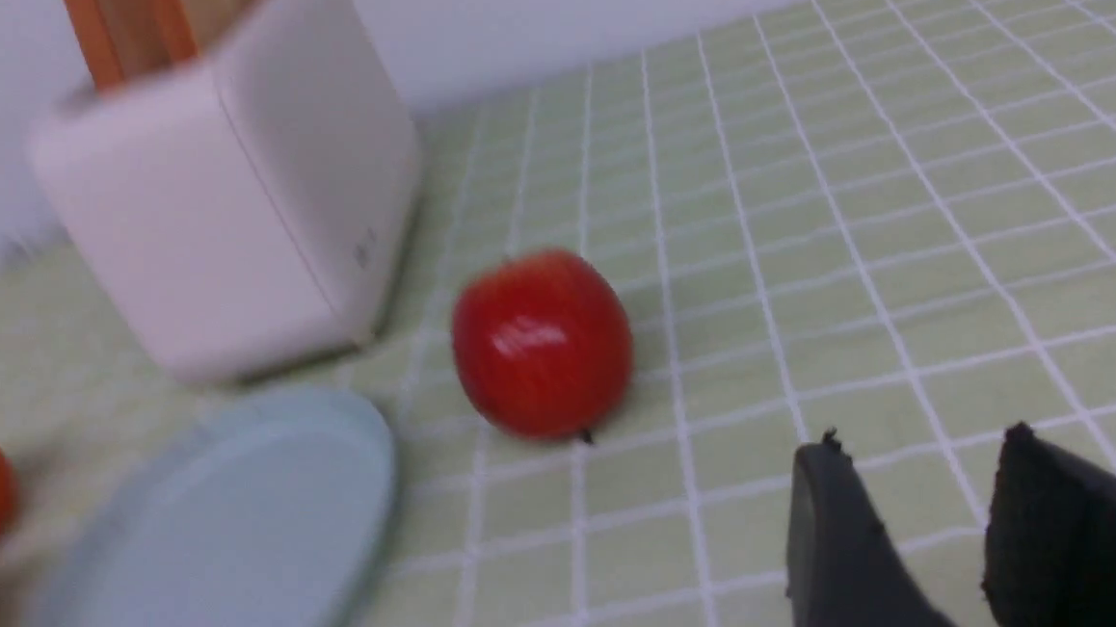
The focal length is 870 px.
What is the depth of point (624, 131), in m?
0.645
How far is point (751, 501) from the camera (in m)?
0.332
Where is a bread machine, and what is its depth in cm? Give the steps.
Location: (233, 213)
Endpoints: (180, 69), (351, 345)
Size in pixels = √((351 − 180)² + (345 − 69)²) = 325 px
Actual size ≈ 17.0 cm
Distance = focal length × actual size / size in pixels = 870 × 17.0 / 325 = 45.5 cm
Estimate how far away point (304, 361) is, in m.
0.533
